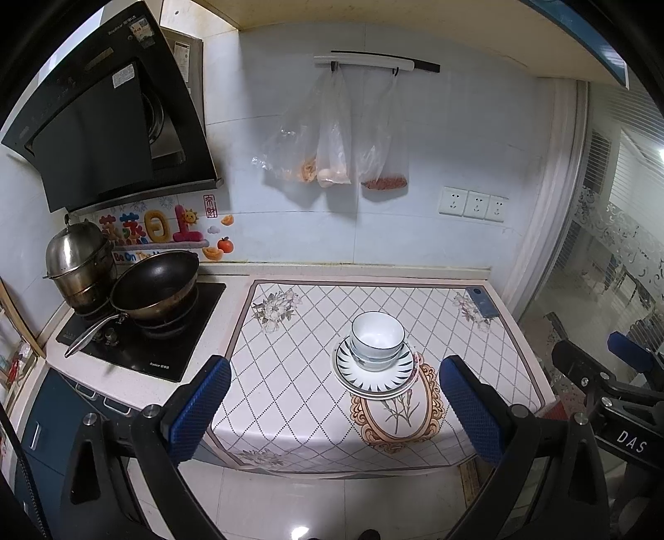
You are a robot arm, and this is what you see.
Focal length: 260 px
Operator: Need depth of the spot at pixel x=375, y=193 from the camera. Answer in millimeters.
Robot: Roughly 736 mm.
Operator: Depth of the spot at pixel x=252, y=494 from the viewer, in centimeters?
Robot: Roughly 84.3 cm.
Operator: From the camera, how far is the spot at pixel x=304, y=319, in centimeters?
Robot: Roughly 73.2 cm.
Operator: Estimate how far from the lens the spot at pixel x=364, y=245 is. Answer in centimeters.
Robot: Roughly 84.9 cm.
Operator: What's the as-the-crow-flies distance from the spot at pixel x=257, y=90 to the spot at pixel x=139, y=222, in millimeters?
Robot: Roughly 672 mm.
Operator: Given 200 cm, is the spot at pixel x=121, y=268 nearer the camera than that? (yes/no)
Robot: Yes.
